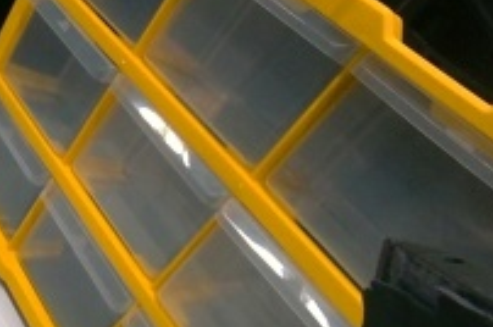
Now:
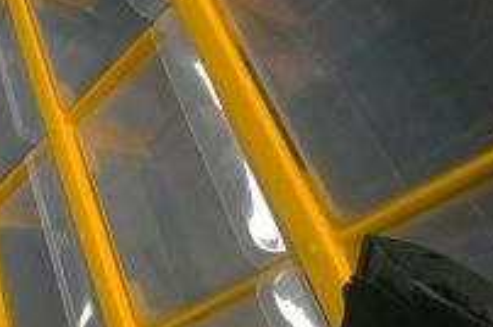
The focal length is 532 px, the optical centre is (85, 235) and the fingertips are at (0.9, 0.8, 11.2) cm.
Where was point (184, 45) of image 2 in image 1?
[134, 93]
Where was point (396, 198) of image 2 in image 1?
[276, 145]
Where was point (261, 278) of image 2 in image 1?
[218, 214]
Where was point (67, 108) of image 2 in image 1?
[61, 155]
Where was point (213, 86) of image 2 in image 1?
[160, 114]
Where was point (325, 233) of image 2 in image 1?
[245, 174]
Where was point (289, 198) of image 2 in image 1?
[221, 163]
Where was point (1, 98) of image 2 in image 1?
[8, 162]
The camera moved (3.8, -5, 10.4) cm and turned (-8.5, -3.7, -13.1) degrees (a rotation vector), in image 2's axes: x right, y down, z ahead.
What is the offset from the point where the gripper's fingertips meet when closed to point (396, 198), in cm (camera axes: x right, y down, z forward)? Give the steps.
Match in image 1: (276, 145)
Lens distortion: small
Without the rotation = (276, 145) rotated by (8.5, 3.7, 13.1) degrees = (348, 111)
Disparity in y = 111 - 198 = -87 px
Pixels from centre = 111 - 235 = -124 px
Depth = (focal length * move down - pixels from centre * move ahead) / disparity = (532 * (-5) - (-124) * 10.4) / (-87) = (-2660 - (-1289.6)) / (-87) = -1370.4 / (-87) = 15.8 cm
Right of the camera = (x - centre x) * depth / focal length = (396 - 85) * 15.8 / 532 = 9.2 cm
Down from the camera = (y - centre y) * depth / focal length = (198 - 235) * 15.8 / 532 = -1.1 cm
Offset = (right, down, depth) - fingertips = (9.2, -1.1, 15.8) - (0.9, 0.8, 11.2) = (8.3, -1.9, 4.6) cm
Between the fingers? no
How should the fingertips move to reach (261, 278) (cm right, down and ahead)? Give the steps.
Match in image 1: (218, 214)
Lens distortion: small
Without the rotation = (218, 214) rotated by (8.5, 3.7, 13.1) degrees = (267, 169)
Disparity in y = 169 - 278 = -109 px
Pixels from centre = 169 - 235 = -66 px
Depth = (focal length * move down - pixels from centre * move ahead) / disparity = (532 * (-5) - (-66) * 10.4) / (-109) = (-2660 - (-686.4)) / (-109) = -1973.6 / (-109) = 18.1 cm
Right of the camera = (x - centre x) * depth / focal length = (261 - 85) * 18.1 / 532 = 6.0 cm
Down from the camera = (y - centre y) * depth / focal length = (278 - 235) * 18.1 / 532 = 1.5 cm
Offset = (right, down, depth) - fingertips = (6.0, 1.5, 18.1) - (0.9, 0.8, 11.2) = (5.1, 0.7, 6.9) cm
Between the fingers? no
